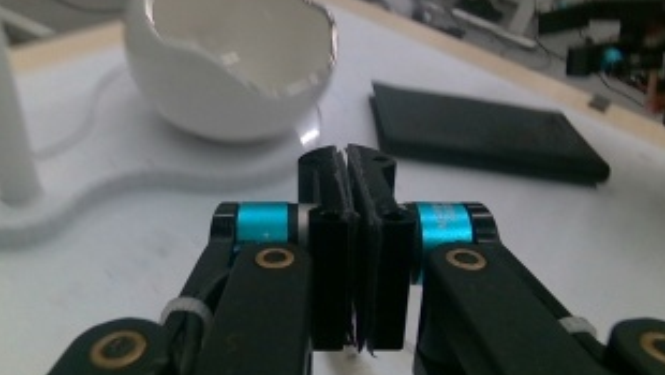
Prompt: Compare the depth of the surface at x=26, y=170 and the surface at x=477, y=24; which is closer to the camera?
Response: surface at x=26, y=170

Prompt: what depth is the surface at x=54, y=11 at
In cm, please.
Response: 177.7

Prompt: Could you estimate how far the surface at x=352, y=118 is from the camera, in cm?
Response: 39.6

